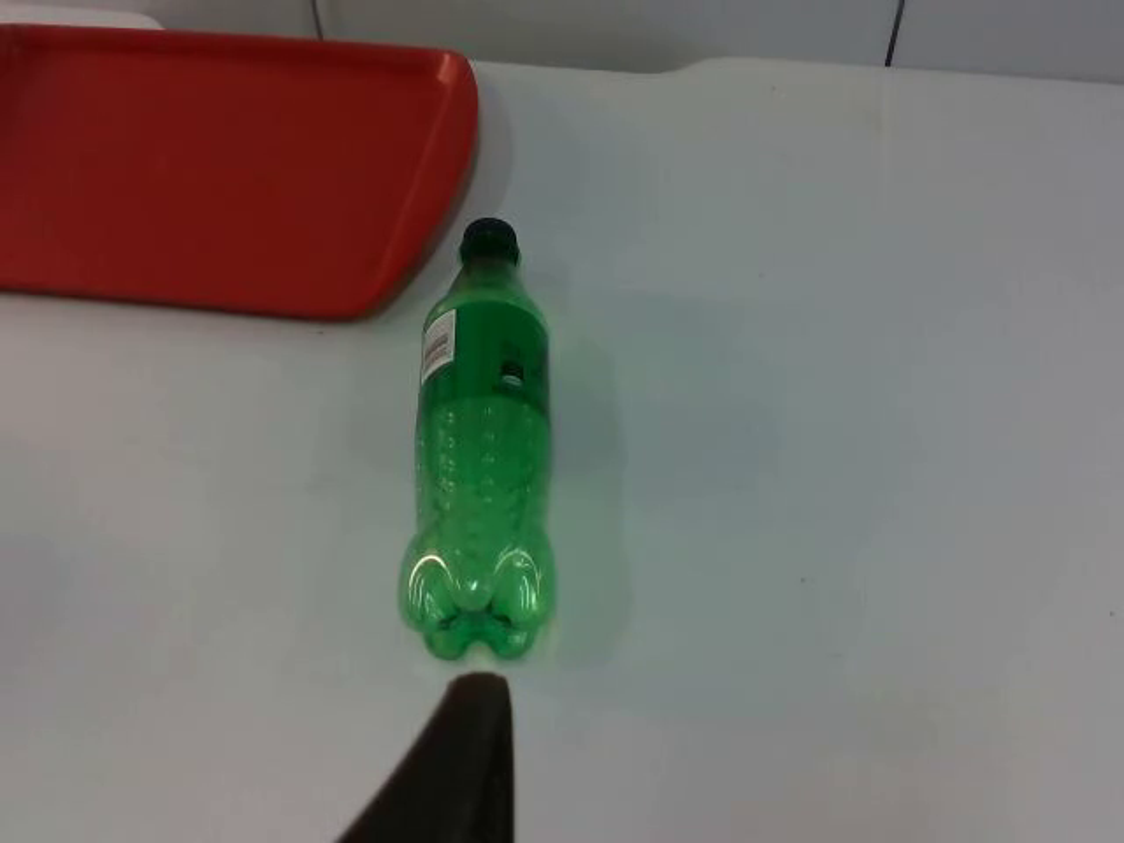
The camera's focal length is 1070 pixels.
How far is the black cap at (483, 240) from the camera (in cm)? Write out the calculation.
Actual size ≈ 2.7 cm
Edges: (462, 240), (515, 240)
Size in the image = 515 - 462 = 53 px
Depth = focal length * actual size / size in the image = 1070 * 2.7 / 53 = 54.5 cm
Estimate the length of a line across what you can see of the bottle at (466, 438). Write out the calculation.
Actual size ≈ 5.6 cm
Edges: (417, 438), (548, 438)
Size in the image = 548 - 417 = 131 px
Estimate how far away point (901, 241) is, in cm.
60.6
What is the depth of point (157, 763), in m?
0.414
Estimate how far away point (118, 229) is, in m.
0.615
